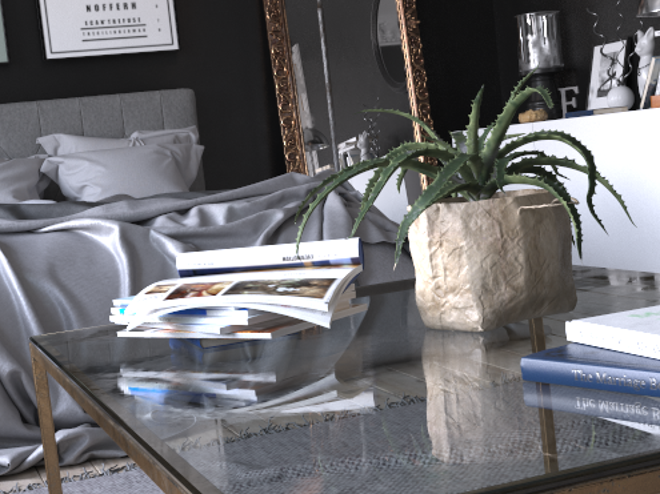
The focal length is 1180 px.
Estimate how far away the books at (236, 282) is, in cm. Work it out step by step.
Opposite edges: (114, 301), (354, 282)
True span ≈ 38.4 cm
Span in pixels = √((354 - 114)² + (301 - 282)²) = 241 px
Depth = focal length · true span / span in pixels = 1180 · 38.4 / 241 = 188.0 cm
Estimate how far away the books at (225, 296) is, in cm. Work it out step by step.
Opposite edges: (128, 300), (352, 299)
True span ≈ 37.0 cm
Span in pixels = √((352 - 128)² + (300 - 299)²) = 224 px
Depth = focal length · true span / span in pixels = 1180 · 37.0 / 224 = 194.9 cm
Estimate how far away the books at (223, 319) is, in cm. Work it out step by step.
Opposite edges: (111, 310), (363, 311)
True span ≈ 41.5 cm
Span in pixels = √((363 - 111)² + (311 - 310)²) = 252 px
Depth = focal length · true span / span in pixels = 1180 · 41.5 / 252 = 194.3 cm
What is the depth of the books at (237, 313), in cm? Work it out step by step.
Opposite edges: (110, 313), (363, 310)
True span ≈ 41.3 cm
Span in pixels = √((363 - 110)² + (313 - 310)²) = 253 px
Depth = focal length · true span / span in pixels = 1180 · 41.3 / 253 = 192.6 cm
